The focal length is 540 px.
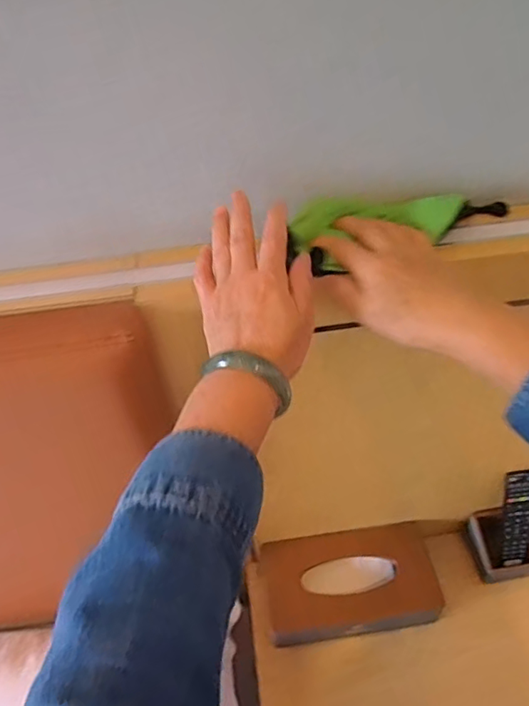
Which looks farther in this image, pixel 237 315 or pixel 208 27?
pixel 208 27

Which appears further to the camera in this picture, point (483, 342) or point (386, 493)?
point (386, 493)

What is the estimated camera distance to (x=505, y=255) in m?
0.474

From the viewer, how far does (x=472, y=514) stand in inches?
32.33

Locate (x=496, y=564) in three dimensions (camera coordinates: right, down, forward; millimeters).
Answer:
(344, 313, 802)

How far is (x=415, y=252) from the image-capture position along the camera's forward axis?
1.409 ft

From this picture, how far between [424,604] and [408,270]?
57.6 centimetres

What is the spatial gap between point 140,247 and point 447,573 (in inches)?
32.24

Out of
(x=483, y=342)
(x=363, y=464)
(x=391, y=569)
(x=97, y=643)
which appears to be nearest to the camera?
(x=97, y=643)

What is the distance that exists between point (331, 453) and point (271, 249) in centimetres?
37.1

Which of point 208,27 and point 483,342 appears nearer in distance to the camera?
point 483,342

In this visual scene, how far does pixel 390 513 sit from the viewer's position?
0.799 metres

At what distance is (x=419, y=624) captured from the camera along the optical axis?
770mm

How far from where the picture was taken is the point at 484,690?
2.401ft

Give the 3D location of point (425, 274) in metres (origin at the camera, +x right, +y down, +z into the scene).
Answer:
(0.121, -0.059, 0.409)

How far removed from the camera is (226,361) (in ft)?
1.300

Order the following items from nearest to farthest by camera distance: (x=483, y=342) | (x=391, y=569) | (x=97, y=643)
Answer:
(x=97, y=643) < (x=483, y=342) < (x=391, y=569)

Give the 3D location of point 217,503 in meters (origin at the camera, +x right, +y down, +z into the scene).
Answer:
(-0.027, 0.085, 0.304)

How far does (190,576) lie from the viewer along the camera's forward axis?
26.7 centimetres

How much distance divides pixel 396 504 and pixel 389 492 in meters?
0.032

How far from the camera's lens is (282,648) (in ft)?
2.407

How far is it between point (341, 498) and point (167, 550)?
0.533 meters

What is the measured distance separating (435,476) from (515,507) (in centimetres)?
14.1
